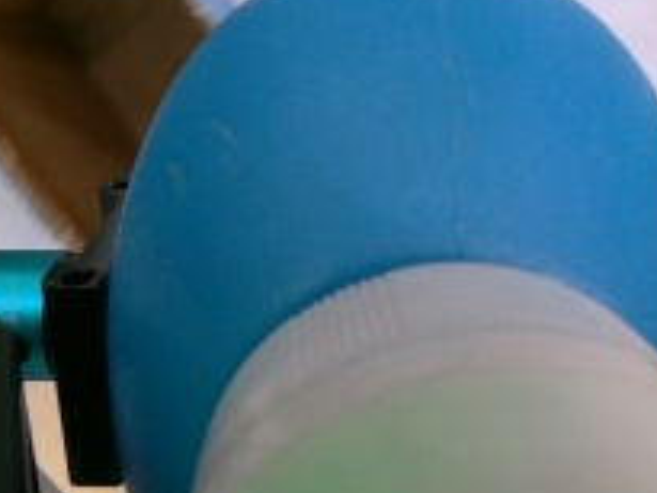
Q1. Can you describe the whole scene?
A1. A smooth, rounded blue object fills most of the view, with a translucent whitish cap in front of it that looks greenish in the middle. On the left, a black part and a shiny teal cylindrical piece sit beside the blue object. A blurry brown object is behind them at the upper left.

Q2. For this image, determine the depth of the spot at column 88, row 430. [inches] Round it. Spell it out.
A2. Four inches

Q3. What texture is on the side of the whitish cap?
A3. Fine parallel ridges

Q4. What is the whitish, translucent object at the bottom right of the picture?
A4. It looks like a plastic cap with ridges on its side.

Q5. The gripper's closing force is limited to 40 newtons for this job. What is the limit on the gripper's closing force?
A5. The closing force is limited to 40 newtons.

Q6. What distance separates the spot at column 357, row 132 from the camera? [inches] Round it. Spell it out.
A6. Three inches

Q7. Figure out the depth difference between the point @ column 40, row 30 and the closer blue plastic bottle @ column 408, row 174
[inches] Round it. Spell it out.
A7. Eleven inches

